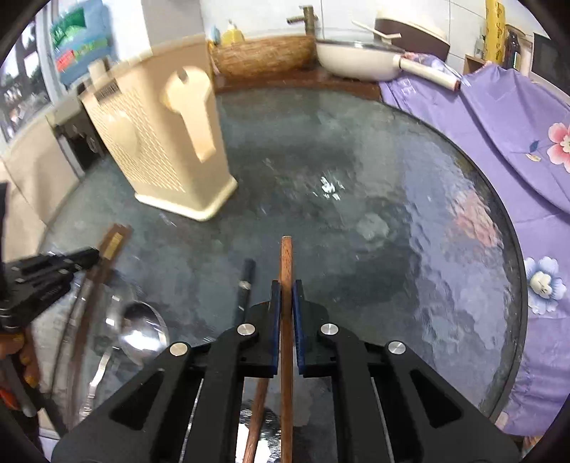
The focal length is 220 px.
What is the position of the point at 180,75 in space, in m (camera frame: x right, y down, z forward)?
(-0.072, -0.106, 0.111)

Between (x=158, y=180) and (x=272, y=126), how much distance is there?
21.2 centimetres

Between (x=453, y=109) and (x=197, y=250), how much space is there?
25.06 inches

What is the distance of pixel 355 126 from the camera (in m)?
0.31

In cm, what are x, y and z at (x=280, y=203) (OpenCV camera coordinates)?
(-0.4, -2.5, 20.9)

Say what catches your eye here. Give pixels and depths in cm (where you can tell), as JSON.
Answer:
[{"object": "wooden counter", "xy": [292, 82], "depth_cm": 52.1}, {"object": "white pan", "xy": [356, 56], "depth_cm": 42.9}, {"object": "holder", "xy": [160, 142], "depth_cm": 13.6}, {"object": "woven basket", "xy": [263, 52], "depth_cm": 49.6}, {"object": "glass table", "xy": [356, 214]}, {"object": "black chopstick", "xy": [244, 286], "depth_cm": 15.8}]

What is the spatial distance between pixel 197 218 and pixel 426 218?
225mm

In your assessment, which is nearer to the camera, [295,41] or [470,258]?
[470,258]

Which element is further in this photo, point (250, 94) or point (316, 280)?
point (250, 94)

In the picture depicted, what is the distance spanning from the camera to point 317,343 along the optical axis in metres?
0.07

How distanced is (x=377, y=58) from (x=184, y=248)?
62.8 cm

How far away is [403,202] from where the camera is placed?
199 millimetres

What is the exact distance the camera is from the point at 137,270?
174mm

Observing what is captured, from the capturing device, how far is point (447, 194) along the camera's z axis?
0.660ft

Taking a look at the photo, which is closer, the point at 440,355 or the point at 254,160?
the point at 440,355

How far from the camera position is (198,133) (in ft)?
0.50

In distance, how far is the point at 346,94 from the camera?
0.43 meters

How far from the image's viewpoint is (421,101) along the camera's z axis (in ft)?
1.42
